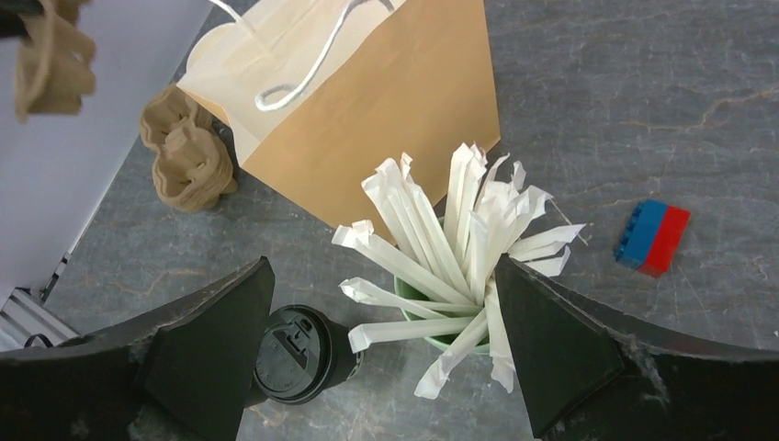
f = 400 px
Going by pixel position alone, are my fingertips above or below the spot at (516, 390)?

In the camera image, the fingertips are above the spot at (516, 390).

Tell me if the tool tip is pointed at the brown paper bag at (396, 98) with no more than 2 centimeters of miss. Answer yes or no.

No

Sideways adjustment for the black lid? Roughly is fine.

It's 8 centimeters to the left.

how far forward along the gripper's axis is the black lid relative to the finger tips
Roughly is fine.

Something like 5 centimeters.

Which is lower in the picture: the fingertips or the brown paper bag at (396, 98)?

In the picture, the fingertips appear lower than the brown paper bag at (396, 98).

